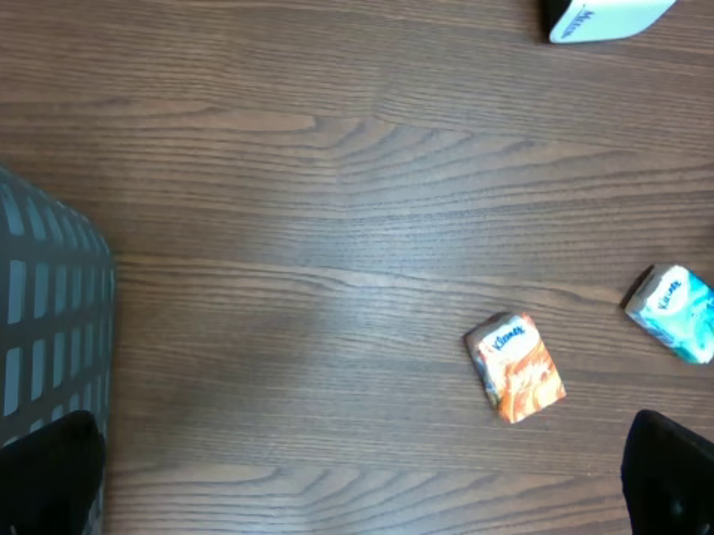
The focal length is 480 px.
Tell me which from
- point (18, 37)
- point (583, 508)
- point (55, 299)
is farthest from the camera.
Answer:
point (583, 508)

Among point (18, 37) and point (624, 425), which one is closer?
point (18, 37)

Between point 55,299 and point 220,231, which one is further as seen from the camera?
point 220,231

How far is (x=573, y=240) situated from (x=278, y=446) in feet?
0.989

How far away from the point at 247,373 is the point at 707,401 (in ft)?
1.316

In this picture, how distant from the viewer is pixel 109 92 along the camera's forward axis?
1.223 feet

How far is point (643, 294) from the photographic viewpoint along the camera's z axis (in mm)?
410

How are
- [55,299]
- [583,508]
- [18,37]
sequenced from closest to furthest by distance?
[55,299] → [18,37] → [583,508]

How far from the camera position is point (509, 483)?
0.410m

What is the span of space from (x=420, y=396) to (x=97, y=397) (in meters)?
0.243

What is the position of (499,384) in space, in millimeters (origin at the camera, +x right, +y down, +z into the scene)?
(111, 91, 382)

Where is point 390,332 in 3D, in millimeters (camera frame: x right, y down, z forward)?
(27, 53, 399)

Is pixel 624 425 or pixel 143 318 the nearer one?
pixel 143 318

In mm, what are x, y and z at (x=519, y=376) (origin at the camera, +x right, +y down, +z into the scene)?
(126, 85, 380)

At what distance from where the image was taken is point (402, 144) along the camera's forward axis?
402 mm

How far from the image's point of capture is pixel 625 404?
0.424m

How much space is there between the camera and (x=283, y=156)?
39.0cm

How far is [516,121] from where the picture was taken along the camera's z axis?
415 millimetres

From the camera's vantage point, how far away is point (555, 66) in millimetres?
421

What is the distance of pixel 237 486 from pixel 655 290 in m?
0.375

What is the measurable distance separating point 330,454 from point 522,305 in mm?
202

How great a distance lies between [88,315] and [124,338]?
0.289 feet

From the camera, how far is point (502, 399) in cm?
38.3
